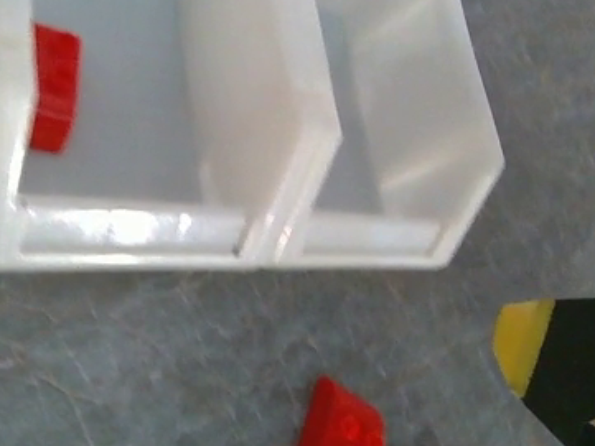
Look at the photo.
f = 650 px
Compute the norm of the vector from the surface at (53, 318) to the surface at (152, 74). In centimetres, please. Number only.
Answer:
12.7
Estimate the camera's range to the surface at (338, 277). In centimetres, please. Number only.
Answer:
34.5
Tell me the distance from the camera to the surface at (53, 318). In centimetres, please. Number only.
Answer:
24.6
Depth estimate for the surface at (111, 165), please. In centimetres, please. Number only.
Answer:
27.9
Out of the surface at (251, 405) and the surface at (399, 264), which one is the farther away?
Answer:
surface at (399, 264)
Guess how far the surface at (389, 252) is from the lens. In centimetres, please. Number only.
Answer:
32.4
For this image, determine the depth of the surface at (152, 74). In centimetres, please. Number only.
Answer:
30.7
